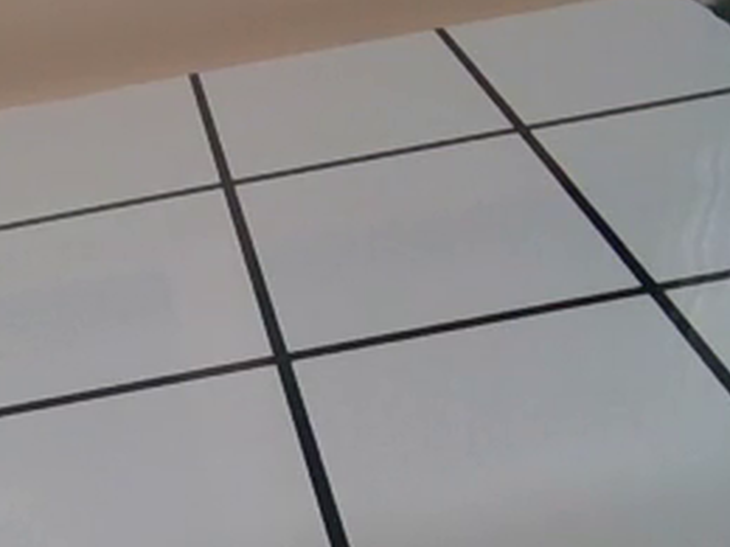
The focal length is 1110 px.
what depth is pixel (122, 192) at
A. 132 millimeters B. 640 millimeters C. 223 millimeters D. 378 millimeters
D

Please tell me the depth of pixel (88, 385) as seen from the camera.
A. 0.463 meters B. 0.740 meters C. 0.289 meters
C

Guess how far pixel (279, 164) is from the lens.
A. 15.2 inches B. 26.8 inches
A

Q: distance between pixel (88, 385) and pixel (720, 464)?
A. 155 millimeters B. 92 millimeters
A

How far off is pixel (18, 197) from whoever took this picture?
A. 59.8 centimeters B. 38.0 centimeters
B

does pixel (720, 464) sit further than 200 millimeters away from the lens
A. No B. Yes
B

